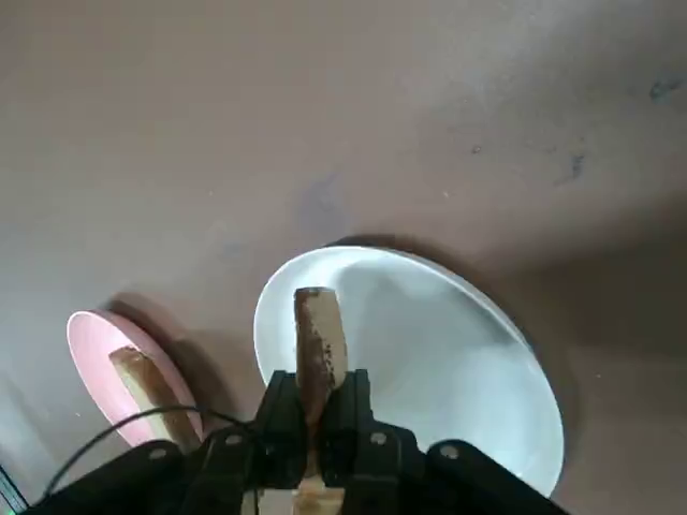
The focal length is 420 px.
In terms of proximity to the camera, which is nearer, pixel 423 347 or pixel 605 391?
pixel 605 391

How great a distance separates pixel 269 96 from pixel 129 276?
0.248m

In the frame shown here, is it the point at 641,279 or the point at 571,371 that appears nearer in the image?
the point at 641,279

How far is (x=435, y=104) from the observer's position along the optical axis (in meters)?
0.173

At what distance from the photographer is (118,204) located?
339mm

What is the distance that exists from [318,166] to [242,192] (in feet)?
0.206

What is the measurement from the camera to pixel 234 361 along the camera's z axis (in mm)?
339

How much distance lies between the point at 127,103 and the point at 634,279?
0.310 meters

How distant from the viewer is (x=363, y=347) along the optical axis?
9.68 inches

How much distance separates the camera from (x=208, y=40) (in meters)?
0.223

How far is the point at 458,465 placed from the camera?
9.4cm

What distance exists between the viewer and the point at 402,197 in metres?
0.199

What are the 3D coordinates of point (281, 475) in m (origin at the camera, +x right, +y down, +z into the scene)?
(-0.018, 0.059, 0.113)

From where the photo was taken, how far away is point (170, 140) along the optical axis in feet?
0.894

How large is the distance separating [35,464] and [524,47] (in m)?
1.368

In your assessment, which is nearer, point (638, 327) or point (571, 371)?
point (638, 327)

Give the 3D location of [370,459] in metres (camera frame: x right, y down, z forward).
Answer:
(0.005, 0.045, 0.094)
